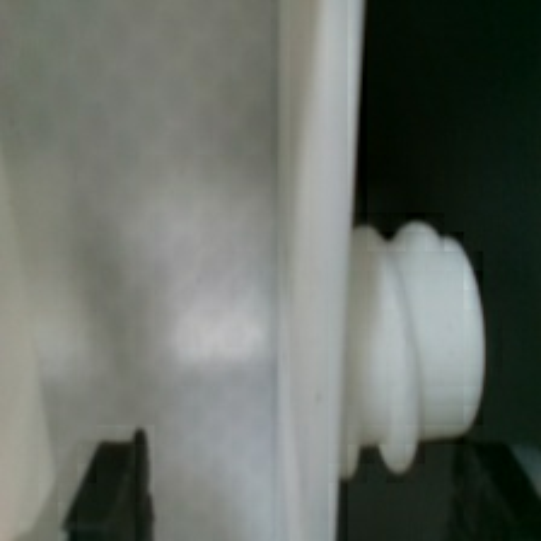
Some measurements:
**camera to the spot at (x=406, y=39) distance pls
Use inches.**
3.4 in

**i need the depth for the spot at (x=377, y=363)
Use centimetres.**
5.8 cm

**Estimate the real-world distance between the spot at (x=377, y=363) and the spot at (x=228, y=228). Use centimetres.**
4.4 cm

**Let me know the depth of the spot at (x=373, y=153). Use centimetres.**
9.2 cm

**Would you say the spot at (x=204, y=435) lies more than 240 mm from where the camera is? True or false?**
false

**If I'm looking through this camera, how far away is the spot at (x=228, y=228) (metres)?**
0.090 m

